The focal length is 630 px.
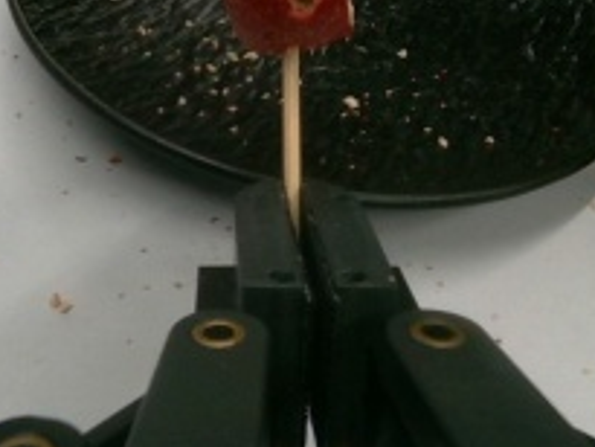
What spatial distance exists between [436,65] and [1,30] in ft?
0.470

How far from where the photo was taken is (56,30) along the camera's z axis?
6.64 inches

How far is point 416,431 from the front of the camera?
6.6 cm

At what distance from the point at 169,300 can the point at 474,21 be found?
0.151m

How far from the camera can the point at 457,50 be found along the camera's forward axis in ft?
0.707

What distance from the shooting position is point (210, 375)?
65 millimetres

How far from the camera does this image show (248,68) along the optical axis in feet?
0.623

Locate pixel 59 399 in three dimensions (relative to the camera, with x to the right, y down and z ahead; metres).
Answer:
(-0.051, 0.037, 0.130)

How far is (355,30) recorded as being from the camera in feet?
0.707

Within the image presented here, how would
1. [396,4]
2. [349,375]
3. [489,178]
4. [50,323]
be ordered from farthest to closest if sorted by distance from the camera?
[396,4] → [489,178] → [50,323] → [349,375]

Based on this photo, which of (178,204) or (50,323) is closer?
(50,323)

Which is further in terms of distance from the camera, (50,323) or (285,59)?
(50,323)

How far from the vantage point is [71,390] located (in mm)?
132

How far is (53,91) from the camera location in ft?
0.600

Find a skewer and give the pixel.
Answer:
[288,123]

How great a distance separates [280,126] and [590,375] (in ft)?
0.323

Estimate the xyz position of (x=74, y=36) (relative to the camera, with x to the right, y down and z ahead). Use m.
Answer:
(-0.063, -0.053, 0.170)

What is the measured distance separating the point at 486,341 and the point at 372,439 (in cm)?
1.9
